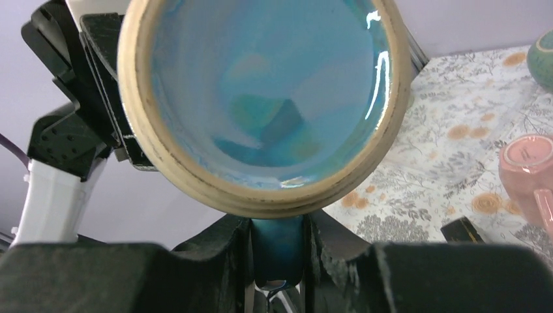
Point (40, 149) appears at a camera distance of 272 mm.
The 3D distance between point (434, 167) and point (499, 21) comes to 359 mm.
Relative to the camera, point (499, 21) sits at a depth of 602 mm.
Between point (390, 114) and point (434, 167), the object deeper in the scene is point (434, 167).
By my estimate, point (27, 223) is 322 mm from the camera.
In this image, the depth of point (402, 143) is roughly 661 mm.
The distance from the camera to point (514, 231) is 386 mm.
